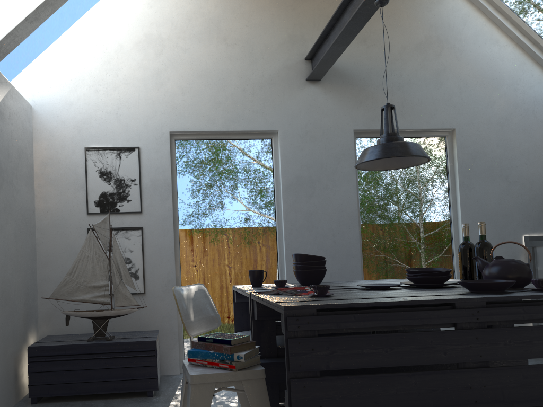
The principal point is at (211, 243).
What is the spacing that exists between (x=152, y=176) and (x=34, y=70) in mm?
1355

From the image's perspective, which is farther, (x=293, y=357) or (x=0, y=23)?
(x=0, y=23)

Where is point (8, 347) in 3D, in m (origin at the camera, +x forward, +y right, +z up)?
(3.20, -1.43, -0.72)

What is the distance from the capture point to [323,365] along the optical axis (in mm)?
1762

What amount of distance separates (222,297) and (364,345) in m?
2.44

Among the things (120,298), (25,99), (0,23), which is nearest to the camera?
(0,23)

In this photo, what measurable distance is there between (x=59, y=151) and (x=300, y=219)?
2185 millimetres

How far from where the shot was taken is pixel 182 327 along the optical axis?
409cm

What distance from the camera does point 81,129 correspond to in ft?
13.2

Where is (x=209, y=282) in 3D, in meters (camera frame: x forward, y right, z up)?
(4.16, -0.04, -0.35)

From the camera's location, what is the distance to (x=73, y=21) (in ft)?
38.1

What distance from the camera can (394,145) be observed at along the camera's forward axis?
8.62 ft

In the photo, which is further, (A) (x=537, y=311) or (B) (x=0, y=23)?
(B) (x=0, y=23)

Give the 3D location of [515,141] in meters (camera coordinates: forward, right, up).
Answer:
(4.37, 2.85, 0.95)

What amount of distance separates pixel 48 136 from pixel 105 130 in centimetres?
49

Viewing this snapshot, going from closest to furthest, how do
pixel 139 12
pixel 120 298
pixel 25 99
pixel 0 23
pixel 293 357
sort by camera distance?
pixel 293 357 < pixel 0 23 < pixel 120 298 < pixel 25 99 < pixel 139 12

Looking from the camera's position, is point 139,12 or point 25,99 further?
point 139,12

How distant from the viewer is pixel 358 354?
70.1 inches

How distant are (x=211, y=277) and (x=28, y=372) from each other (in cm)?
168

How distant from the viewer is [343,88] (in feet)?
13.9

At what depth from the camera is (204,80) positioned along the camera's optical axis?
13.6ft

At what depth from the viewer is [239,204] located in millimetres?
4213

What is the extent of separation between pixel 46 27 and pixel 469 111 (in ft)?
34.3
